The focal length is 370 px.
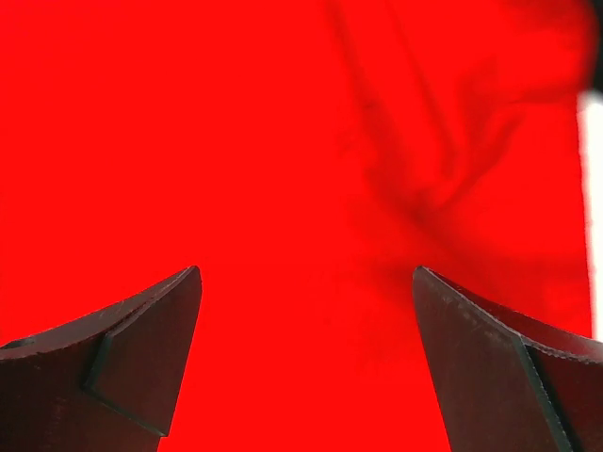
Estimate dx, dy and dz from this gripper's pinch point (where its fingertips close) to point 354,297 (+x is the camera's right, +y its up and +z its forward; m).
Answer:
(0.030, -0.023, 0.082)

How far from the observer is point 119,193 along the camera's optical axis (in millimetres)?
268

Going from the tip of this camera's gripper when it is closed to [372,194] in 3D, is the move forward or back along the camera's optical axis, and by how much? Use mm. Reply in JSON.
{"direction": "forward", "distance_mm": 72}

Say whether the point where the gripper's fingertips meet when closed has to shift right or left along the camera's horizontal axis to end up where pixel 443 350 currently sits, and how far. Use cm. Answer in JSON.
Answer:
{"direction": "right", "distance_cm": 4.4}

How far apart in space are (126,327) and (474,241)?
0.187 metres

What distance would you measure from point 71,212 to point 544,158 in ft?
1.053

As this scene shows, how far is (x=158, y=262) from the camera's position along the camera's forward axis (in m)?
0.265

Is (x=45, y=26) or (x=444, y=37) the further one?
(x=45, y=26)

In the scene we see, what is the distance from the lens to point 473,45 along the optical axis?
200mm

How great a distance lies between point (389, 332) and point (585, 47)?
18.4 centimetres

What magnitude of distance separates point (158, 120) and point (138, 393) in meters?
0.207

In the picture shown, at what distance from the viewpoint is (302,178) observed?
0.232 metres

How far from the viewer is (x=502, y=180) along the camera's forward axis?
0.205 m

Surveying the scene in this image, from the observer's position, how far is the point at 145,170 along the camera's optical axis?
261mm

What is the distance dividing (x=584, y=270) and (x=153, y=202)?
27.1 centimetres

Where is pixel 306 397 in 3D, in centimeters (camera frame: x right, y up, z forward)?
(-0.2, -11.1, 24.7)

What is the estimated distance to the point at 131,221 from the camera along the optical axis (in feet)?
0.878

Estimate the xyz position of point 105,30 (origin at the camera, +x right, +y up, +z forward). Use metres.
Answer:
(-0.143, 0.142, 0.257)

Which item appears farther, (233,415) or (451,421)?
(233,415)

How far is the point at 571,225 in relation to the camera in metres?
0.198

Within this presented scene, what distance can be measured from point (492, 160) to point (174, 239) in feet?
0.686

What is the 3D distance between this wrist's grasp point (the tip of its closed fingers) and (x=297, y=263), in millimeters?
89

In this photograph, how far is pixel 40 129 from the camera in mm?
280

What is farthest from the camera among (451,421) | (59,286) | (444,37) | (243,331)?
(59,286)

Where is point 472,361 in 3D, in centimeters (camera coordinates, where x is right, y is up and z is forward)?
(4.2, -3.4, 9.6)

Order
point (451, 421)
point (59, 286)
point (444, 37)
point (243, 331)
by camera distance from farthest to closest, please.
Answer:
point (59, 286) > point (243, 331) > point (444, 37) > point (451, 421)

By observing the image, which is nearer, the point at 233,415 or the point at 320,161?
the point at 320,161
